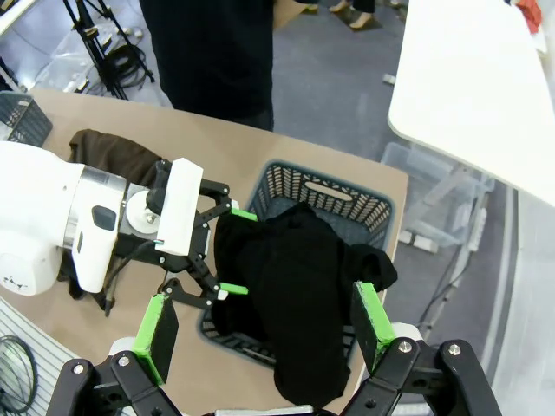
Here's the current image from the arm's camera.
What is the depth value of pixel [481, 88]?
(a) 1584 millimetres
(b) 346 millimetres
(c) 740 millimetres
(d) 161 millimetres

c

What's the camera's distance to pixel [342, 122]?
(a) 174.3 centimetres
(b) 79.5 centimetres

a

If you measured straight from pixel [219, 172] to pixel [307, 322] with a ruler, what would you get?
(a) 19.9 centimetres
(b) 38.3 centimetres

b

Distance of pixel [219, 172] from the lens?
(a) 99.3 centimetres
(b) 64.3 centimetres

b

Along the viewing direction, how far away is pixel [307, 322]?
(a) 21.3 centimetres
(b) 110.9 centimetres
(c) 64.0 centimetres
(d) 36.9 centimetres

d

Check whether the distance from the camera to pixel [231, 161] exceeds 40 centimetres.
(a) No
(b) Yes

b

